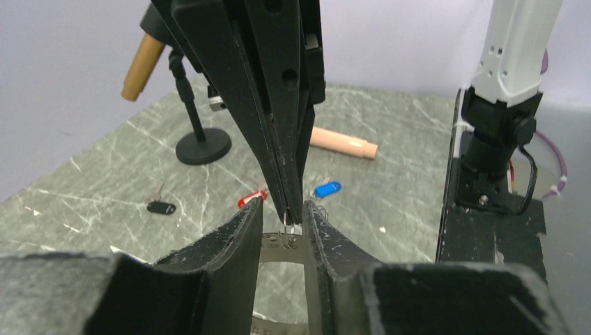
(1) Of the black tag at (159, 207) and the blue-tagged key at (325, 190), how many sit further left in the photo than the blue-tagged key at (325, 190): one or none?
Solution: one
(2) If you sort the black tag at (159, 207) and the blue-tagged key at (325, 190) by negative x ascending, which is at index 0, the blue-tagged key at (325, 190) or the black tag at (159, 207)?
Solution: the blue-tagged key
